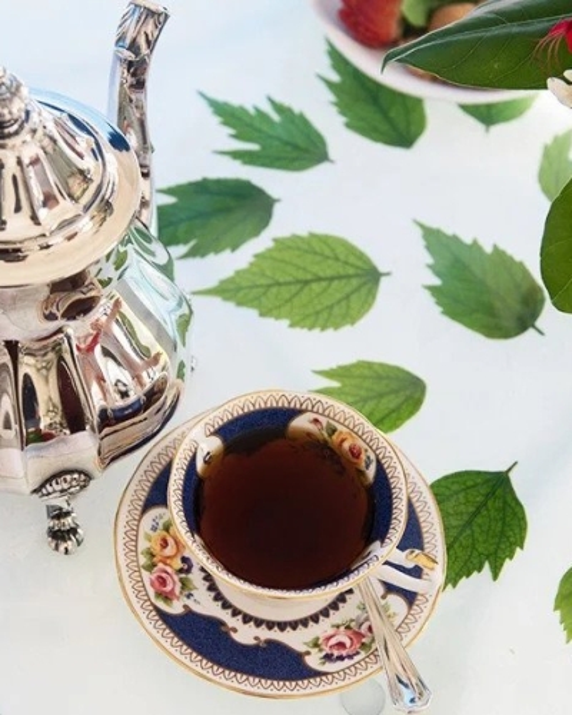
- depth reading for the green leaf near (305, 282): 80 cm.
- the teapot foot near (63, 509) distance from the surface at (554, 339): 25 cm.
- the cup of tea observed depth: 71 cm.
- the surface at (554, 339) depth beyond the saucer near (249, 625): 11 cm.
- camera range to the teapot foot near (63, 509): 70 cm.
